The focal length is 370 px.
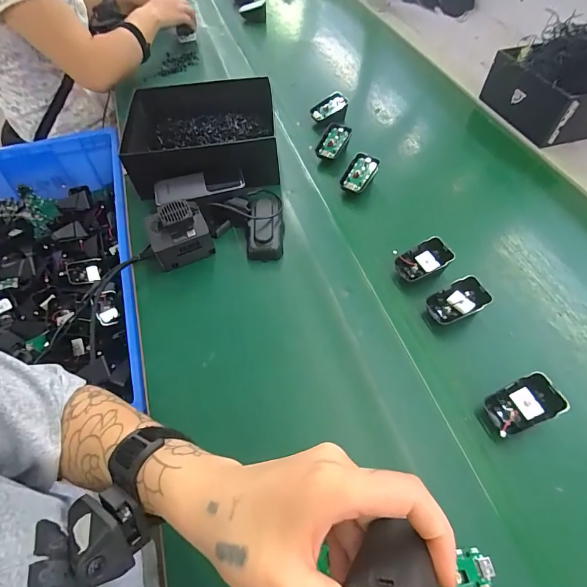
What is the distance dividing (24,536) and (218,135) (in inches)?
22.74

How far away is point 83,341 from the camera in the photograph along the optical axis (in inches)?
23.83

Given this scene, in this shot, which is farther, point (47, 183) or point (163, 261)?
point (47, 183)

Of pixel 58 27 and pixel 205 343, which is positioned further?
pixel 58 27

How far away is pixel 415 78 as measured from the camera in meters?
1.192

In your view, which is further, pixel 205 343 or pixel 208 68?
pixel 208 68

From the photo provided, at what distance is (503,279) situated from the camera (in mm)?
505

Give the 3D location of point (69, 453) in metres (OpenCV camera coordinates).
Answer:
(-0.174, 0.124, 0.289)

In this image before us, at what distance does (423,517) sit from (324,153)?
577mm

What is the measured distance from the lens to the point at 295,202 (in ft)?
1.954

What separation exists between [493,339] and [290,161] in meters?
0.419

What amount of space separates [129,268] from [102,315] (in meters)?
0.171

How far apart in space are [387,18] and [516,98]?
2.161ft

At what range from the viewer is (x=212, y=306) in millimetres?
498

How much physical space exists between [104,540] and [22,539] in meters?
0.042

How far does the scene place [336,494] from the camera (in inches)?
6.86

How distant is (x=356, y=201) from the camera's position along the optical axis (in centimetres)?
61.9

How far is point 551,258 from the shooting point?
521 mm

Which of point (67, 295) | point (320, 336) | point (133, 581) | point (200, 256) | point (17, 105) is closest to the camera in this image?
point (133, 581)

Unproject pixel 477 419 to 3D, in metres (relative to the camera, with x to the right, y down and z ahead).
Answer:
(0.199, 0.137, 0.403)

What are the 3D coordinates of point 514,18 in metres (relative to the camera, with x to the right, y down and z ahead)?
(0.774, -0.965, 1.305)

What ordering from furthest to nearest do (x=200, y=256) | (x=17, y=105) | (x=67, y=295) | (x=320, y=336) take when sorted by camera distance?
(x=17, y=105), (x=67, y=295), (x=200, y=256), (x=320, y=336)

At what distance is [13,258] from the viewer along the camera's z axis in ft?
2.339
